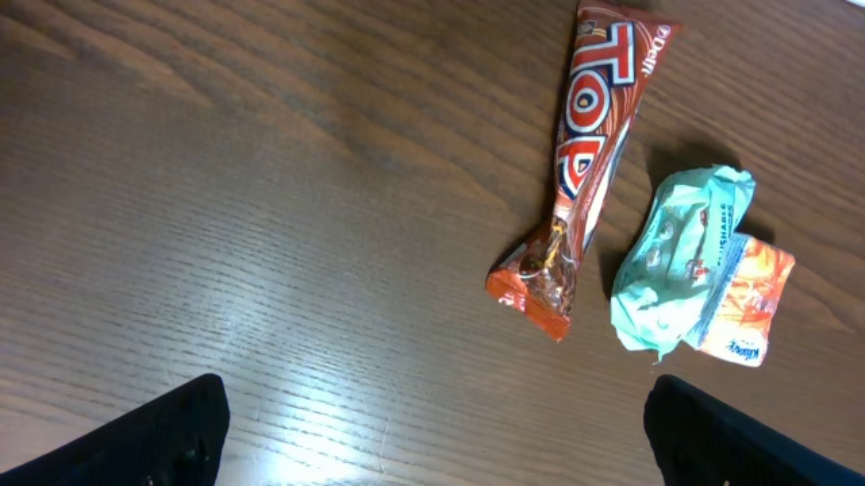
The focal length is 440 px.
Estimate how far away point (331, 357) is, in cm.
25.2
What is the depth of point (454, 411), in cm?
27.3
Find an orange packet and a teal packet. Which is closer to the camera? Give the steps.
Orange packet: at (623, 35), depth: about 21.5 cm
Teal packet: at (668, 274), depth: about 24.5 cm
Compare the depths: 21.5 < 24.5
Answer: orange packet
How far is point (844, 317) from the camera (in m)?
0.314
